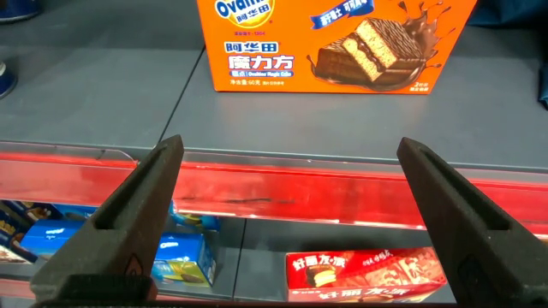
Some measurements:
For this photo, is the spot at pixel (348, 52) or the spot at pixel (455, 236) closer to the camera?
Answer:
the spot at pixel (455, 236)
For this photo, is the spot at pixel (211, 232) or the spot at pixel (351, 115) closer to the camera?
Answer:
the spot at pixel (351, 115)
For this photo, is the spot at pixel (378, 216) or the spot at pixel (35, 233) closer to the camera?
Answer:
the spot at pixel (378, 216)
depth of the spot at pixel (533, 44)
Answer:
29 centimeters
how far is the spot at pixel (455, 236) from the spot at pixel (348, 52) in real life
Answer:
17 centimeters
